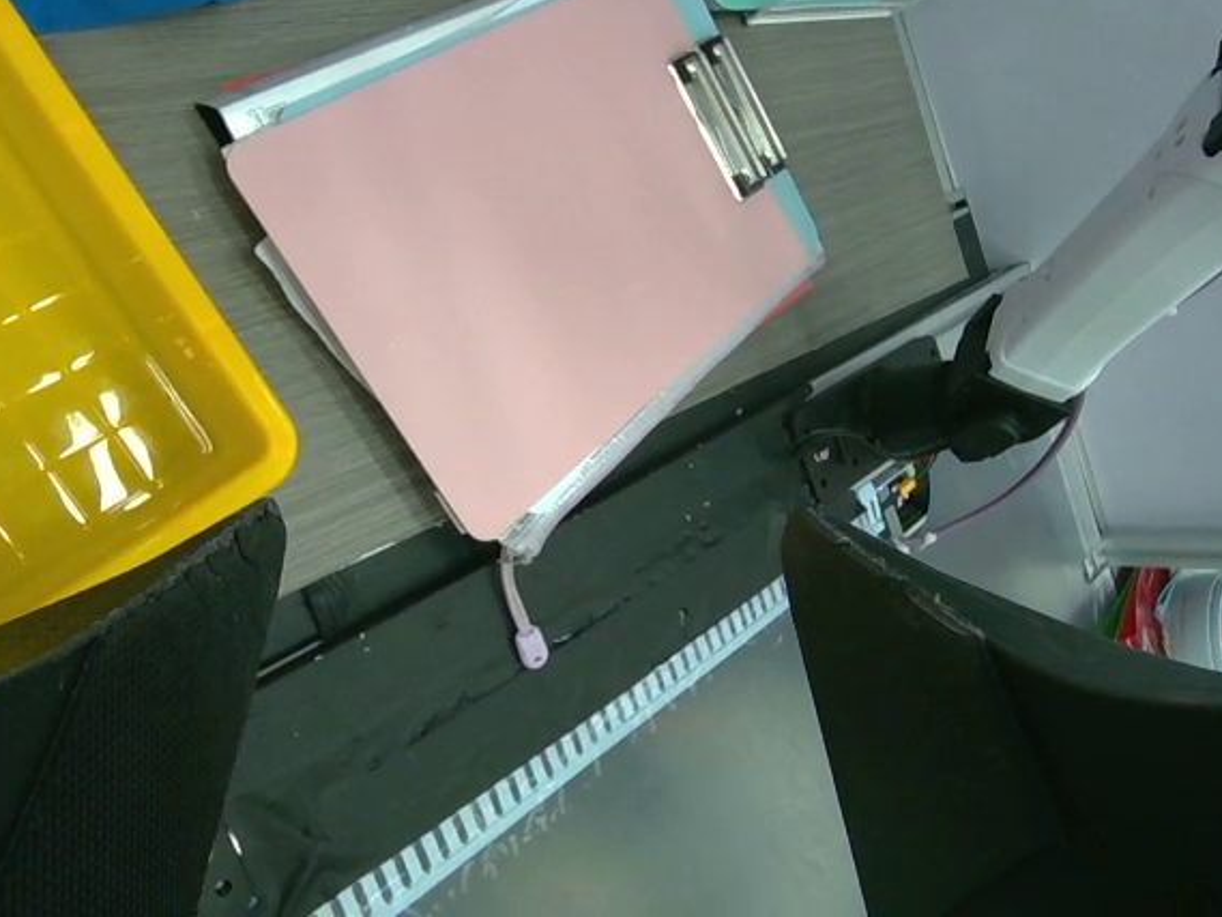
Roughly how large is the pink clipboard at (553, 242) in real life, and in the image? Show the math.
Real size ≈ 21.8 cm
Edge pixels: (434, 59), (655, 397)
Apparent size = √((655 − 434)² + (397 − 59)²) = 404 px
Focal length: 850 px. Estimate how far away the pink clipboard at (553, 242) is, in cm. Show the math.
Depth = focal length × real size ÷ apparent size = 850 × 21.8 ÷ 404 = 45.9 cm
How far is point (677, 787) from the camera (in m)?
0.497
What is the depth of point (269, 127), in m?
0.381
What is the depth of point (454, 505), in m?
0.409
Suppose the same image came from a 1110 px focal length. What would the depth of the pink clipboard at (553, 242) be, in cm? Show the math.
Depth = focal length × real size ÷ apparent size = 1110 × 21.8 ÷ 404 = 59.9 cm
